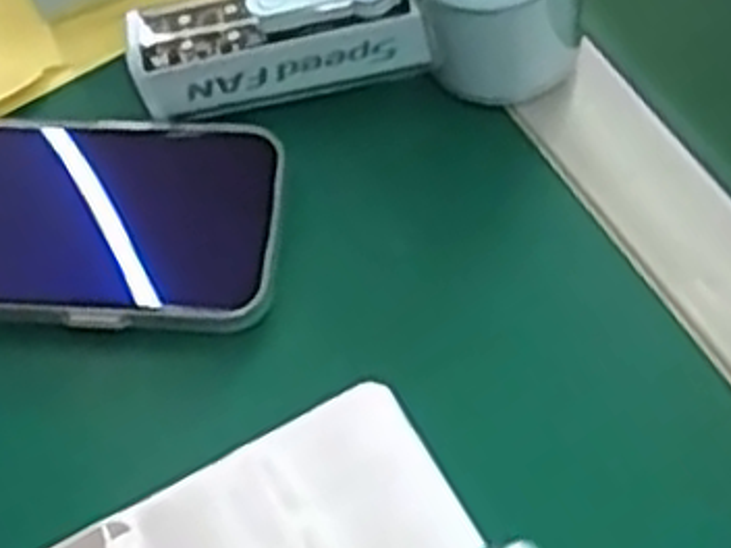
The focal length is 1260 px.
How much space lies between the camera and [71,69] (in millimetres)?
466

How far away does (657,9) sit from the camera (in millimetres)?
1114

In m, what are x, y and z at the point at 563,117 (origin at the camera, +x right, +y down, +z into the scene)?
(0.070, -0.055, 0.445)

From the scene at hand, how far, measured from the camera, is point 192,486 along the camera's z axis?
1.207 feet

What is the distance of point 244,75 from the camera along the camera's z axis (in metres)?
0.430

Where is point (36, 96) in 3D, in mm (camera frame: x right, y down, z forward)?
(-121, -65, 462)

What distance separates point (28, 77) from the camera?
0.459 meters

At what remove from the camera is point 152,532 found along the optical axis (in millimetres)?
362

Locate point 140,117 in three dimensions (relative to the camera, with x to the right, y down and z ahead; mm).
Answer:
(-78, -55, 437)

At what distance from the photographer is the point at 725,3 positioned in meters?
1.090

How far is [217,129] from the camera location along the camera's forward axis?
437mm

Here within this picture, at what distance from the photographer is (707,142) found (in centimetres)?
115.2
